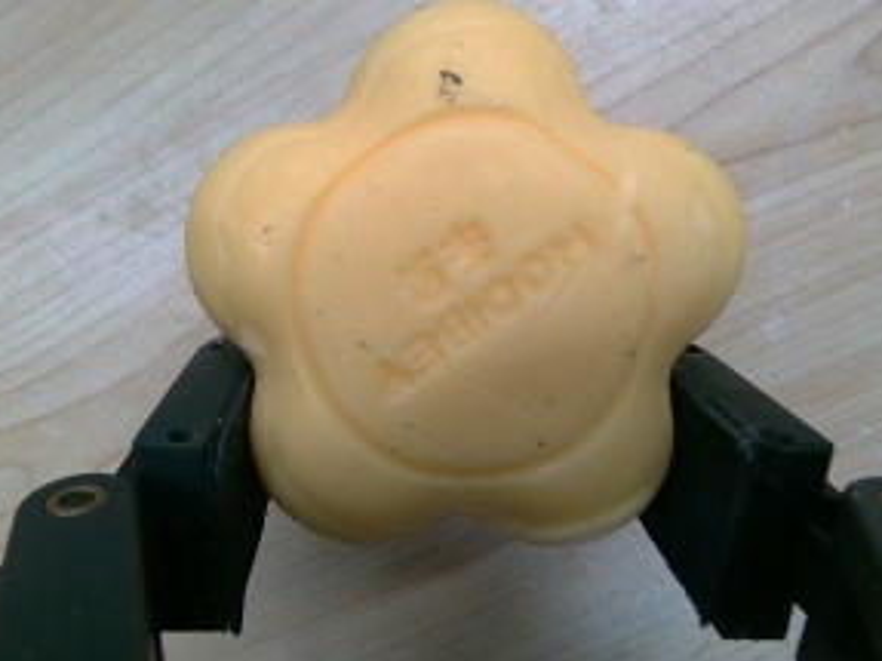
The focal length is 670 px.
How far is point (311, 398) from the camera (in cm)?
6.8
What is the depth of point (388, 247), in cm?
6.4
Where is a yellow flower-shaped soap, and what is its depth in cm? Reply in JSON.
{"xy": [465, 250], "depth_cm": 6.4}
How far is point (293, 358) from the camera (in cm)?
6.8
